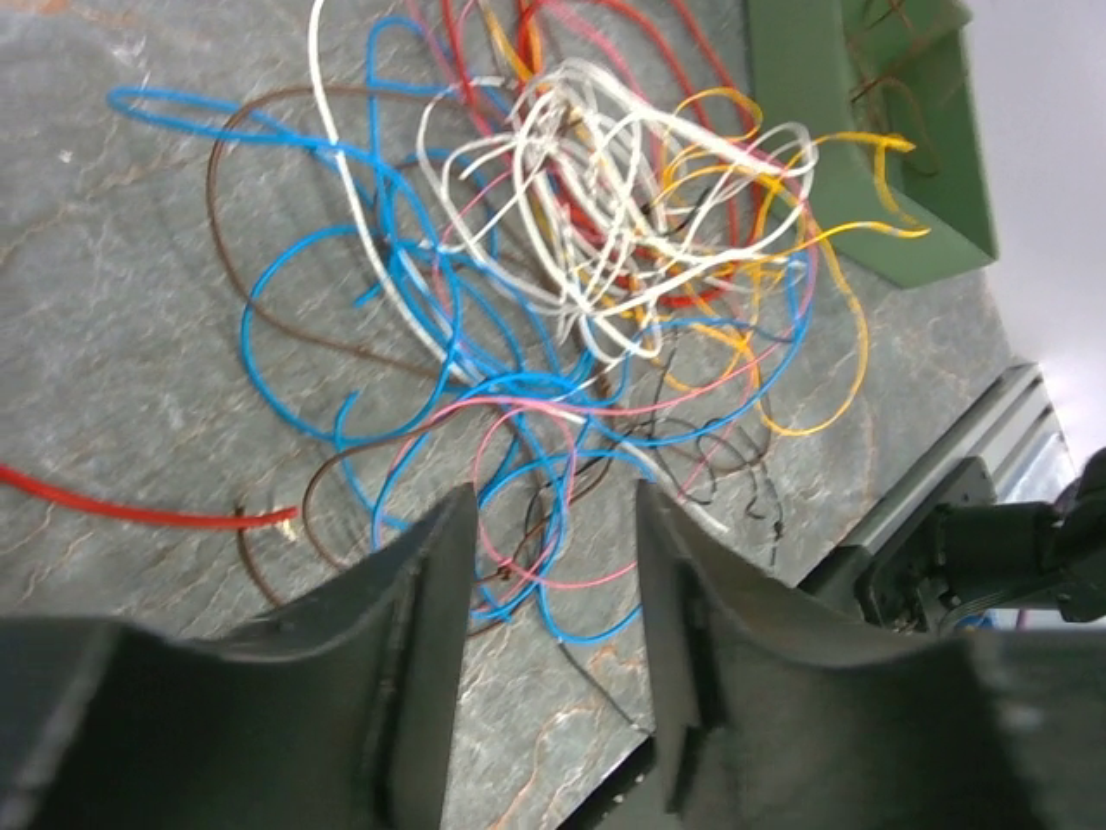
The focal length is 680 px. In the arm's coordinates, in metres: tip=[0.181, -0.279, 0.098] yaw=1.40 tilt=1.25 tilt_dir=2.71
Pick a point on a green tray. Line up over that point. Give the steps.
Green tray: pixel (819, 51)
Going straight down, the gripper lands at: (390, 538)
Gap right in the picture ≈ 0.201 m
Gap up in the picture ≈ 0.269 m
Picture right, in the arm's axes = (cos(yaw), sin(yaw)) = (cos(1.40), sin(1.40)) = (0.170, 0.985)
Picture up, in the arm's axes = (-sin(yaw), cos(yaw)) = (-0.985, 0.170)
Move = gap right * picture right + gap up * picture up = 0.201 * (0.170, 0.985) + 0.269 * (-0.985, 0.170) = (-0.231, 0.244) m
New position = tip + move = (0.181, -0.279) + (-0.231, 0.244) = (-0.050, -0.035) m
Distance to move = sqrt((-0.231)^2 + 0.244^2) = 0.336 m
Lined up before the move (within 0.02 m)? 0.336 >= 0.02, so no
